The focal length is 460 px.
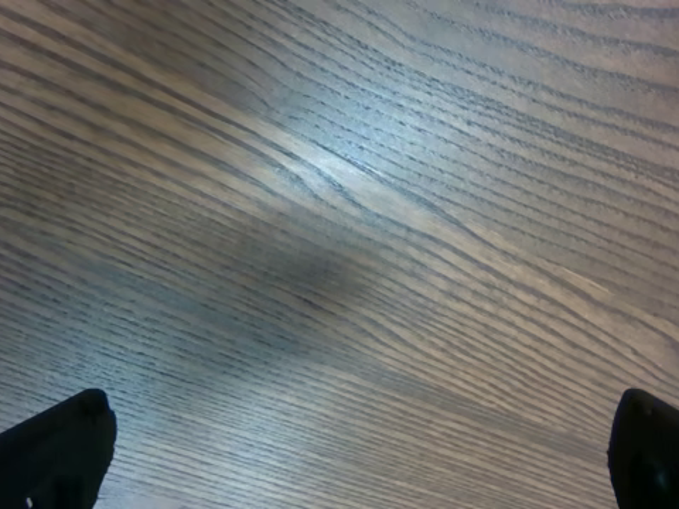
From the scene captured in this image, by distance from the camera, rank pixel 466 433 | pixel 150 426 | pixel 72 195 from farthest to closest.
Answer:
pixel 466 433 > pixel 150 426 > pixel 72 195

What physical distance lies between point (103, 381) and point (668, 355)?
0.26 m

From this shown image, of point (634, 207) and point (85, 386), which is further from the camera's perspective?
point (634, 207)

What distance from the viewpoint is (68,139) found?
6.09 inches

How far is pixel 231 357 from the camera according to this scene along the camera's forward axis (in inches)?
7.27

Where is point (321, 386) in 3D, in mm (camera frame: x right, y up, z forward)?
(-7, -56, 196)

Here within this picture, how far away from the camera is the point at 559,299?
0.685 feet

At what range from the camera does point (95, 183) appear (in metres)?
0.16

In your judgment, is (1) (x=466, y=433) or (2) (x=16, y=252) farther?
(1) (x=466, y=433)

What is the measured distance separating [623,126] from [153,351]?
21.5 cm

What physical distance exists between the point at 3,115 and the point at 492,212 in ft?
0.60

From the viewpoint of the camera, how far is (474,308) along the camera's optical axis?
201mm

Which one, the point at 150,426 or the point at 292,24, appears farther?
the point at 150,426

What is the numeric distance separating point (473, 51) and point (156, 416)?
19.0 centimetres

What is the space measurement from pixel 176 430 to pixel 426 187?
14.2 cm

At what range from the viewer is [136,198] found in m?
0.16

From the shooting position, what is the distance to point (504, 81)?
179 mm

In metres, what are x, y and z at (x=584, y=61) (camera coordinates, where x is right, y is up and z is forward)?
(0.099, 0.078, 0.184)

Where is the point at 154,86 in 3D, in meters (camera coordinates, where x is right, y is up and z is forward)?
(-0.063, 0.057, 0.156)

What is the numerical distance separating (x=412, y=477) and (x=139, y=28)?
0.712 feet

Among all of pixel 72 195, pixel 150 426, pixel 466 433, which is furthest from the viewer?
pixel 466 433

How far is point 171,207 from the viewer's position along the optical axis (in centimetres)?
16.6

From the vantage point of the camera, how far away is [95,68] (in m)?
0.15
